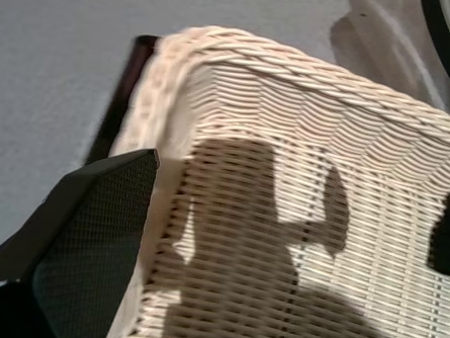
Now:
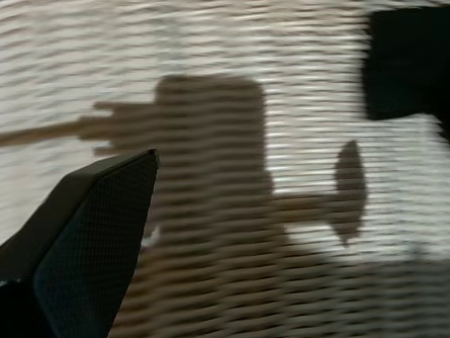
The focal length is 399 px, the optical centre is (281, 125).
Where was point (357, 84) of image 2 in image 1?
[427, 238]
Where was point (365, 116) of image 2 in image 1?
[429, 265]
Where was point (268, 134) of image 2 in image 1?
[360, 254]
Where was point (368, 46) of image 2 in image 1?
[446, 216]
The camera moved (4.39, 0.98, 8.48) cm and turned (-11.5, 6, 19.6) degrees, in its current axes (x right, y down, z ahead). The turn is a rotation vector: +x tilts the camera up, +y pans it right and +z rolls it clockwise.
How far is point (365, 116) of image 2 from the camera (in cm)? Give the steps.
Same point in image 1: (429, 265)
Lens distortion: small
Without the rotation = (429, 265) rotated by (11.5, -6, -19.6) degrees = (402, 132)
Parallax in x = 402 - 365 = 37 px
Pixels from centre = 402 - 281 = 121 px
Depth = (focal length × move right - pixels from centre × move ahead) / parallax = (399 × 4.39 - 121 × 8.48) / 37 = (1751.61 - 1026.08) / 37 = 725.53 / 37 = 19.6 cm
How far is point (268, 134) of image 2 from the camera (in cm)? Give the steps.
Same point in image 1: (360, 254)
Lens distortion: small
Without the rotation = (360, 254) rotated by (11.5, -6, -19.6) degrees = (339, 145)
Parallax in x = 339 - 268 = 71 px
Pixels from centre = 339 - 281 = 58 px
Depth = (focal length × move right - pixels from centre × move ahead) / parallax = (399 × 4.39 - 58 × 8.48) / 71 = (1751.61 - 491.84) / 71 = 1259.77 / 71 = 17.7 cm
